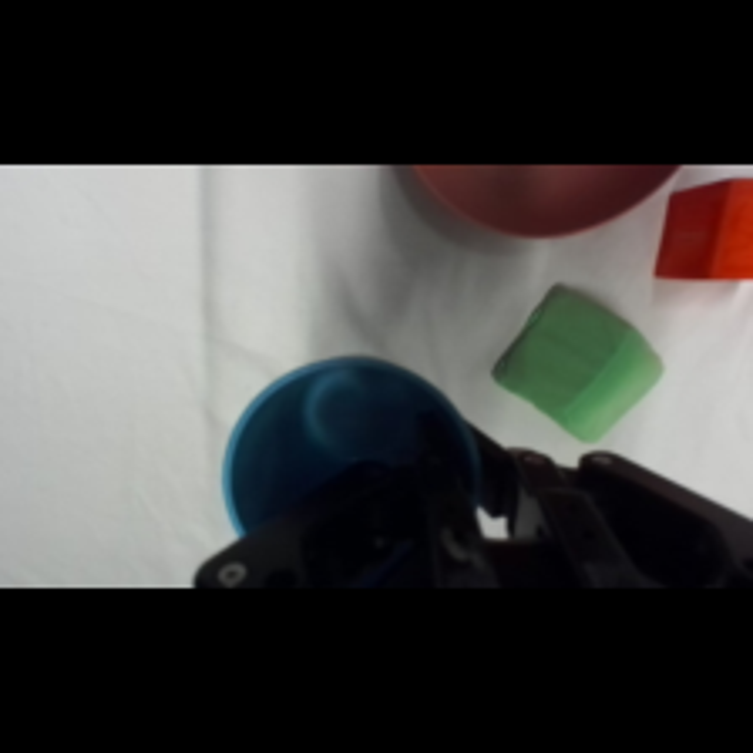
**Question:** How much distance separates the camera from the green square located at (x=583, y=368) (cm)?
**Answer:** 27.6 centimetres

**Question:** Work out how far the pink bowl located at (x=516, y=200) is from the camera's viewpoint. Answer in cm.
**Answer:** 27.4 centimetres

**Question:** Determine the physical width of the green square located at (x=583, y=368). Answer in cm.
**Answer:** 9.5 centimetres

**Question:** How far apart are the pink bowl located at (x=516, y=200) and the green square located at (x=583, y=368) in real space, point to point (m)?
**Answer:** 0.123 metres

